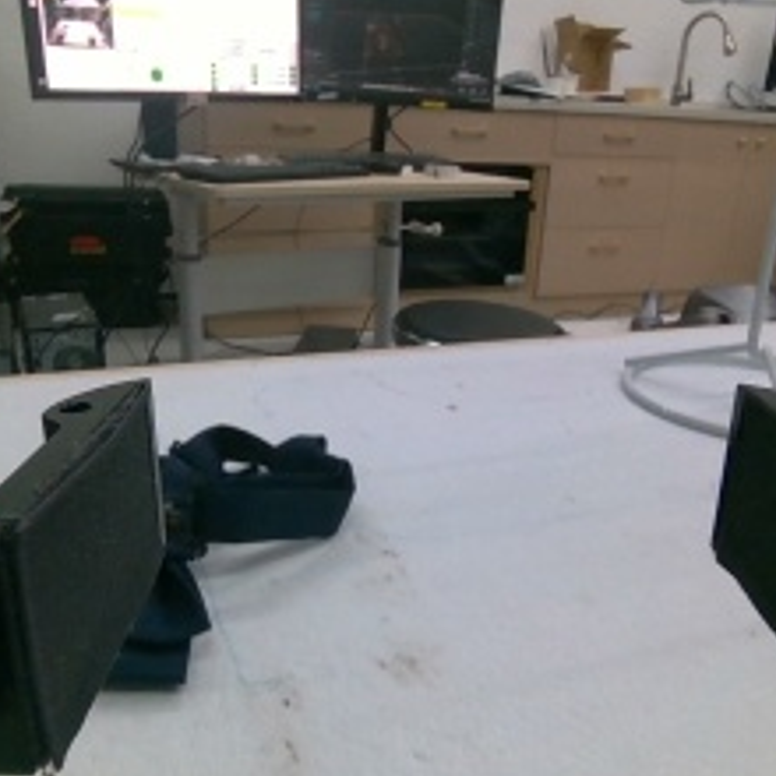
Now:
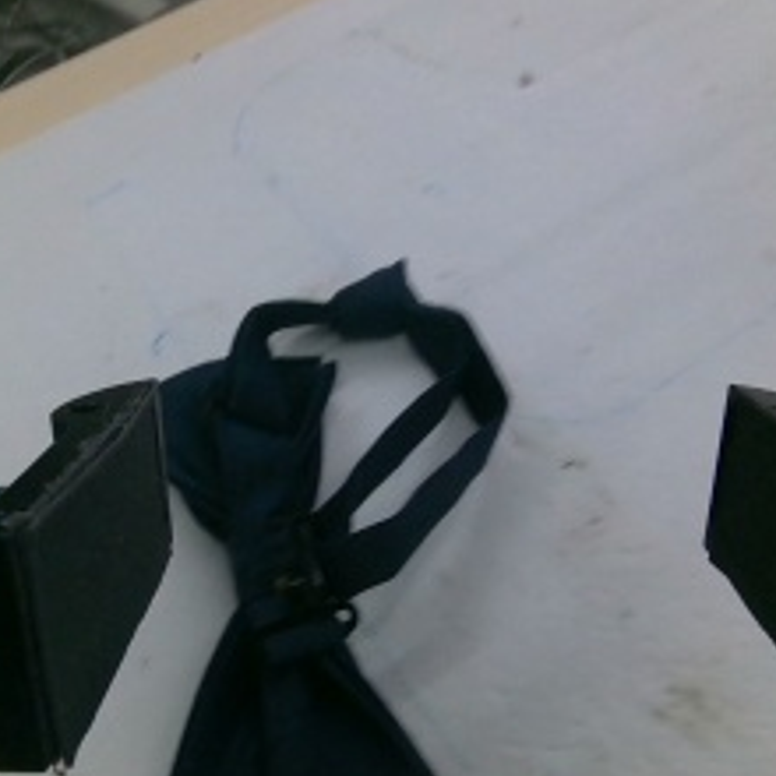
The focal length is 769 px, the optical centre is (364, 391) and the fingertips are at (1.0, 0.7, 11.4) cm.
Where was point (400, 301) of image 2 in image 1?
[314, 452]
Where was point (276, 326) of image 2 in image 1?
[230, 455]
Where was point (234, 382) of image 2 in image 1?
[202, 484]
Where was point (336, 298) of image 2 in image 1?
[274, 445]
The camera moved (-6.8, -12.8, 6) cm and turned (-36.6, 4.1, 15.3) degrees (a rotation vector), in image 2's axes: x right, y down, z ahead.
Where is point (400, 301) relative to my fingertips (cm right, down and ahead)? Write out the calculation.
In image 1: (314, 452)
Lens distortion: small
With the camera's turn undone = (314, 452) rotated by (36.6, -4.1, -15.3) degrees = (190, -62)
Shift in y = -62 − 301 = -363 px
Pixels from centre = -62 − 391 = -453 px
Depth = (focal length × move down − pixels from centre × move ahead) / shift = (769 × (-12.8) − (-453) × 6) / (-363) = (-9843.2 − (-2718)) / (-363) = -7125.2 / (-363) = 19.6 cm
Right of the camera = (x − centre x) × depth / focal length = (400 − 364) × 19.6 / 769 = 0.9 cm
Down from the camera = (y − centre y) × depth / focal length = (301 − 391) × 19.6 / 769 = -2.3 cm
From the fingertips = (right, down, depth) − fingertips = (0.9, -2.3, 19.6) − (1.0, 0.7, 11.4) = (-0.1, -3.0, 8.2) cm
Is that point where the fingertips would close? no
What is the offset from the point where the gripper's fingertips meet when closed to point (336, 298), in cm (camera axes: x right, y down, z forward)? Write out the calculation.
In image 1: (274, 445)
Lens distortion: small
With the camera's turn undone = (274, 445) rotated by (36.6, -4.1, -15.3) degrees = (141, -58)
Shift in y = -58 − 298 = -356 px
Pixels from centre = -58 − 391 = -449 px
Depth = (focal length × move down − pixels from centre × move ahead) / shift = (769 × (-12.8) − (-449) × 6) / (-356) = (-9843.2 − (-2694)) / (-356) = -7149.2 / (-356) = 20.1 cm
Right of the camera = (x − centre x) × depth / focal length = (336 − 364) × 20.1 / 769 = -0.7 cm
Down from the camera = (y − centre y) × depth / focal length = (298 − 391) × 20.1 / 769 = -2.4 cm
From the fingertips = (right, down, depth) − fingertips = (-0.7, -2.4, 20.1) − (1.0, 0.7, 11.4) = (-1.7, -3.1, 8.7) cm
Is that point where the fingertips would close? no
